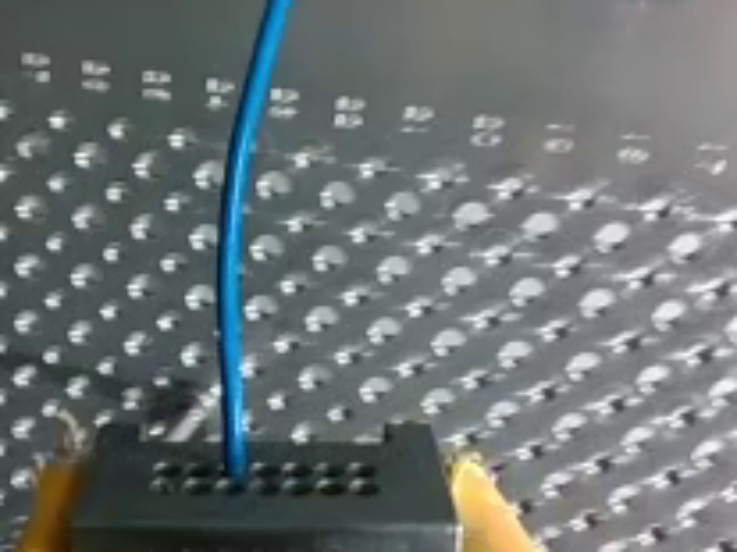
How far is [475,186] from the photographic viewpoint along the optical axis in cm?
32.1

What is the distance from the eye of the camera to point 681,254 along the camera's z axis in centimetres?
31.7

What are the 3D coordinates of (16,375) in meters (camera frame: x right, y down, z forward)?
(-0.122, 0.034, 0.361)

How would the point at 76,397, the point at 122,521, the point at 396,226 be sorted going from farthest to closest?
the point at 76,397 → the point at 396,226 → the point at 122,521

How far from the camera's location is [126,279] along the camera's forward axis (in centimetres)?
34.4

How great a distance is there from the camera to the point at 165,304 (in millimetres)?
344

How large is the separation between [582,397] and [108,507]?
0.241 metres

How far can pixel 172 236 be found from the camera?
1.107 feet

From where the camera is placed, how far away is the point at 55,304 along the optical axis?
0.352 metres

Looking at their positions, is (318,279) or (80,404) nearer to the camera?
(318,279)

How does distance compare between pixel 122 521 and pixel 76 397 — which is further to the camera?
pixel 76 397

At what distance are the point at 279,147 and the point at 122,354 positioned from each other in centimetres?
8.9

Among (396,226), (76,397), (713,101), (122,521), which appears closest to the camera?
(122,521)

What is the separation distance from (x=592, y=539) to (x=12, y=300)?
0.205 metres

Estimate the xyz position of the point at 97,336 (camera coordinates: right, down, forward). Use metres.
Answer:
(-0.090, 0.020, 0.351)

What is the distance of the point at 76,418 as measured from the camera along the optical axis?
0.360 metres

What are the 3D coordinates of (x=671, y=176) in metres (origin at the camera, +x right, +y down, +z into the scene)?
(0.083, -0.027, 0.312)

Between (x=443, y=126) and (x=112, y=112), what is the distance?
102 mm

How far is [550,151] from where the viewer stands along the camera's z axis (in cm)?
31.5

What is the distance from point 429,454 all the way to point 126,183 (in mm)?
235

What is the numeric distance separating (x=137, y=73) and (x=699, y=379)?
19.1 centimetres

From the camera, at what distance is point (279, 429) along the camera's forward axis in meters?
0.350

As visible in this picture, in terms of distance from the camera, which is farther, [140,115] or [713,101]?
[140,115]
